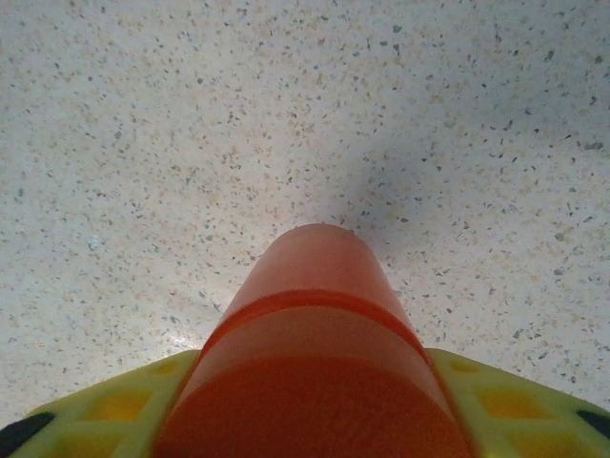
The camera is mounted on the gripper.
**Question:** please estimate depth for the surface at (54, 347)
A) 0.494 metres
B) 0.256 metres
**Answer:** B) 0.256 metres

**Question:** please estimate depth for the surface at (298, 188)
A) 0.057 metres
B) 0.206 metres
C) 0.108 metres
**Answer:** B) 0.206 metres

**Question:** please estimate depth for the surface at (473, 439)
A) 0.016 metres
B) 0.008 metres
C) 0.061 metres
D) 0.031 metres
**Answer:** C) 0.061 metres

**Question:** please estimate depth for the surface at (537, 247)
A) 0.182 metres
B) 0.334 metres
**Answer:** A) 0.182 metres

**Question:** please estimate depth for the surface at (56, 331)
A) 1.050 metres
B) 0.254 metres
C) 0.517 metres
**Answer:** B) 0.254 metres

